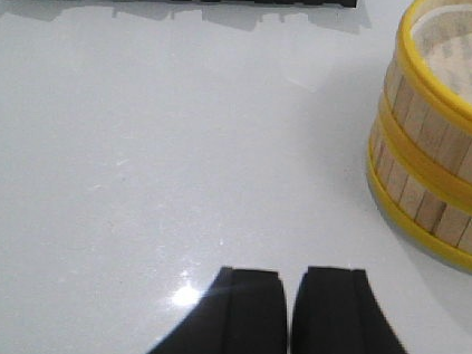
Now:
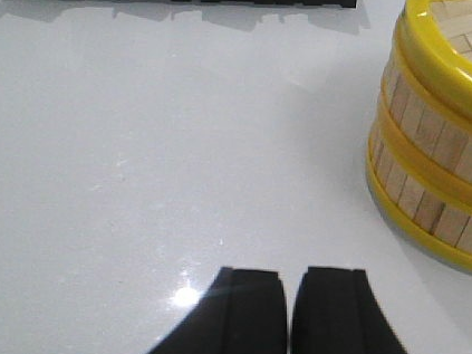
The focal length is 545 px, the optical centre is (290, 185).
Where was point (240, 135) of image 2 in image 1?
[241, 135]
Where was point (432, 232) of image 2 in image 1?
[433, 233]
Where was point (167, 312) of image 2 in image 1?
[168, 312]
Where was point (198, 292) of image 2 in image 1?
[198, 292]
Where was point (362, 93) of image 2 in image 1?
[362, 93]
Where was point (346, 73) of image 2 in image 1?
[347, 73]
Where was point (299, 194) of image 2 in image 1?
[300, 195]
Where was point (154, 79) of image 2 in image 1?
[154, 79]
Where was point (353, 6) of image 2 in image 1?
[353, 5]
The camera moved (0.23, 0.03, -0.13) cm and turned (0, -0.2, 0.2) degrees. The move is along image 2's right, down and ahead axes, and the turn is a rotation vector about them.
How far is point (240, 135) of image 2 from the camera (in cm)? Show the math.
Same point in image 1: (241, 135)
Lens distortion: small
Corrected for the turn = (241, 135) rotated by (0, 0.2, -0.2) degrees = (243, 135)
Parallax in x = 243 - 240 = 3 px, too small to triangulate
Estimated depth ≈ 48.7 cm
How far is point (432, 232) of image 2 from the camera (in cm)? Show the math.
Same point in image 1: (433, 233)
Lens distortion: small
Corrected for the turn = (433, 233) rotated by (0, 0.2, -0.2) degrees = (435, 233)
Parallax in x = 435 - 432 = 3 px, too small to triangulate
Estimated depth ≈ 40.3 cm
